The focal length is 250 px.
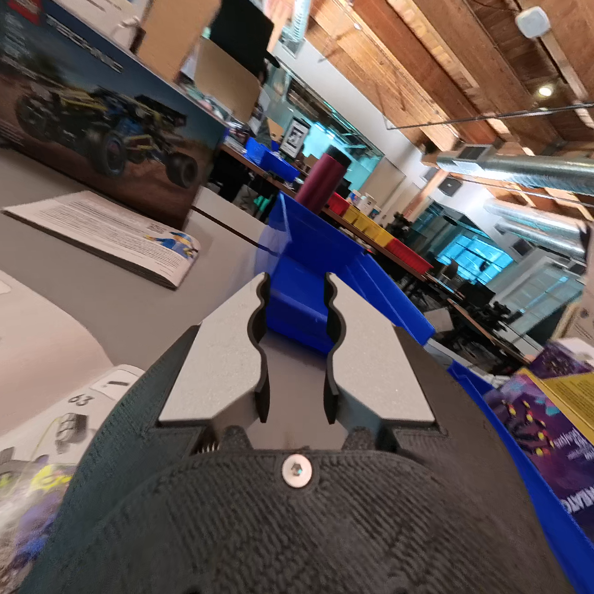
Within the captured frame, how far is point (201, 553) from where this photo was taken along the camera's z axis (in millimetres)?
40

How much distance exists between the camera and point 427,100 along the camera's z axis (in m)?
4.808

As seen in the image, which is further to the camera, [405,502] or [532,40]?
[532,40]

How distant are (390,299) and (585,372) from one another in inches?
8.45

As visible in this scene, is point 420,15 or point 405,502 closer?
point 405,502

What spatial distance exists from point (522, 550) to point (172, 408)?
76 mm

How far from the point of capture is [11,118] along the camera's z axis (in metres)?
0.249

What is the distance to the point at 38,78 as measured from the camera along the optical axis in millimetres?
236

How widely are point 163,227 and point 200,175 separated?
77 mm

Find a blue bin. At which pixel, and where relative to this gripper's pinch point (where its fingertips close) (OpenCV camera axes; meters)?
(321, 257), offset (0.051, -0.069, 0.369)

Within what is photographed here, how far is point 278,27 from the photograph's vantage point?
14.849 feet

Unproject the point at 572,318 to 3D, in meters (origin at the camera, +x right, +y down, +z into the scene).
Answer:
(0.678, 0.052, 0.614)

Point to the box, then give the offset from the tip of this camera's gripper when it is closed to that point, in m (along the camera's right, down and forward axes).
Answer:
(96, 128), offset (-0.210, -0.162, 0.109)

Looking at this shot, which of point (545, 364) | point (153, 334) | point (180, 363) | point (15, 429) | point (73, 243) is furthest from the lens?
point (545, 364)

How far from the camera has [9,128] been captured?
253 millimetres

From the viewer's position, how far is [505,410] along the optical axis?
0.312m

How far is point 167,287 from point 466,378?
1.245ft

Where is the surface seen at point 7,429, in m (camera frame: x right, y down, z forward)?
(-0.123, 0.056, 0.106)

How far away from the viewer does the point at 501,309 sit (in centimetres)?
264.1
